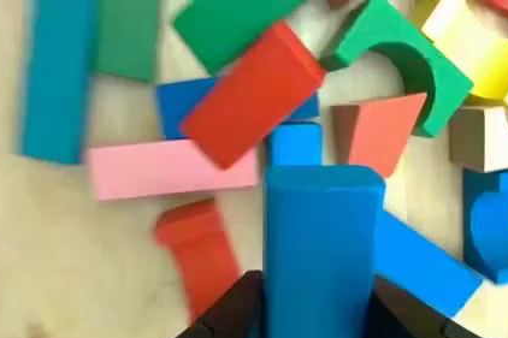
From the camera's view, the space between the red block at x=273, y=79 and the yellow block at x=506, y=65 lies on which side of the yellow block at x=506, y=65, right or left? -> Left
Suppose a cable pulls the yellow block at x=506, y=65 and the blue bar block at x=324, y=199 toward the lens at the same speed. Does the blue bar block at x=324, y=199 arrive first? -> Yes
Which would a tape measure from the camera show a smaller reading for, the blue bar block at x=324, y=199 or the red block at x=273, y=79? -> The blue bar block
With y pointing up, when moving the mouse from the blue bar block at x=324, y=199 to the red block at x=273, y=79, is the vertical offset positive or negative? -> Positive
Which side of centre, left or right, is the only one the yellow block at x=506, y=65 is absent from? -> Left
